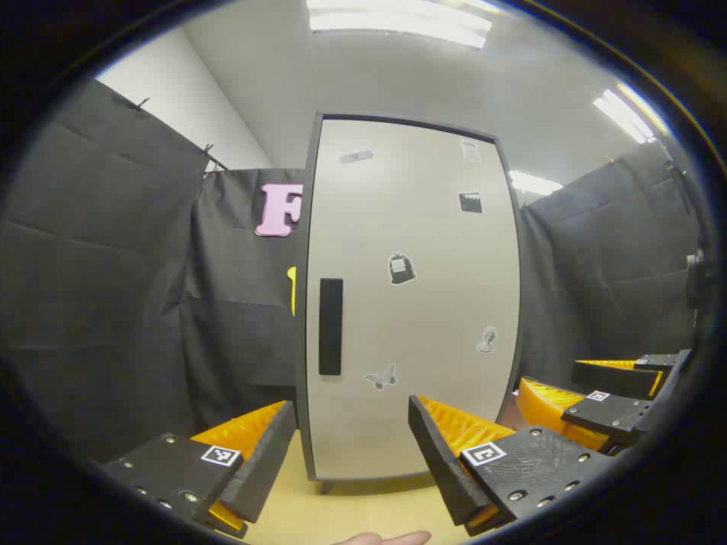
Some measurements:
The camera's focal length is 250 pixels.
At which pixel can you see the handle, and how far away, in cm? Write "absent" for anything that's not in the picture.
[330, 327], 33.7 cm
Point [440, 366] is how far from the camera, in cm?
37.5
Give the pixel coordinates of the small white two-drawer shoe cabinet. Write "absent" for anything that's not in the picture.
absent
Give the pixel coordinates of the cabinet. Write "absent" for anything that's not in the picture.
[313, 228]
